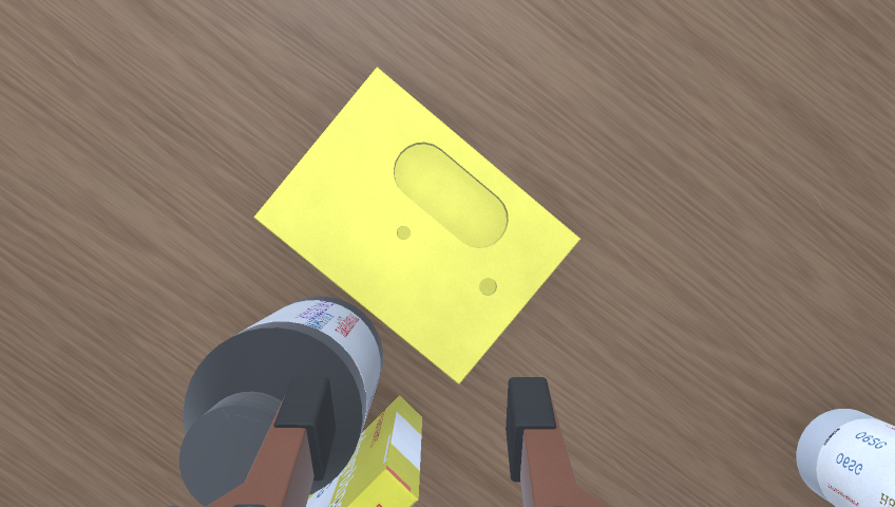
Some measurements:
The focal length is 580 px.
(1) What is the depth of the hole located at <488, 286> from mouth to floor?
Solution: 0.004 meters
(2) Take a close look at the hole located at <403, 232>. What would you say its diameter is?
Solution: 0.006 meters
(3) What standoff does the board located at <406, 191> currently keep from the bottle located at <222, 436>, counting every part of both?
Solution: 0.004 meters
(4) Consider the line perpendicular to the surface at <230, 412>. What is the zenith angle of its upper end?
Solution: 1 deg
